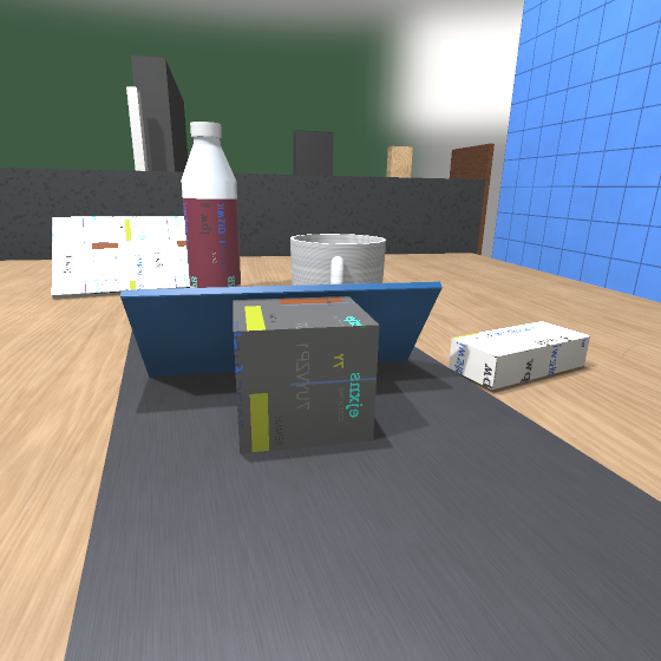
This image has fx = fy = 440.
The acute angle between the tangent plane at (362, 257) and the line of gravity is 1 degree.
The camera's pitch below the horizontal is 18 degrees.
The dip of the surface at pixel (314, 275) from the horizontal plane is 88 degrees.
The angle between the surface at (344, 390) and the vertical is 0 degrees.
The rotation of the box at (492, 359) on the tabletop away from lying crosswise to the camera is 28 degrees.
